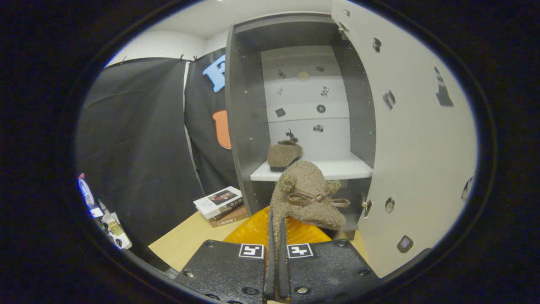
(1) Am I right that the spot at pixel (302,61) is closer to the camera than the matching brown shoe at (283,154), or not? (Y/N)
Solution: N.
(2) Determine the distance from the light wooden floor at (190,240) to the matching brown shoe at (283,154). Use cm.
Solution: About 61.3 centimetres.
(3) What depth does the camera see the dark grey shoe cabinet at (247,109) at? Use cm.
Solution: About 38.5 centimetres.
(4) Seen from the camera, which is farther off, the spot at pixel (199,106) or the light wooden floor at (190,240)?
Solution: The spot at pixel (199,106).
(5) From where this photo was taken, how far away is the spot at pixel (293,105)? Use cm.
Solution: About 53.6 centimetres.
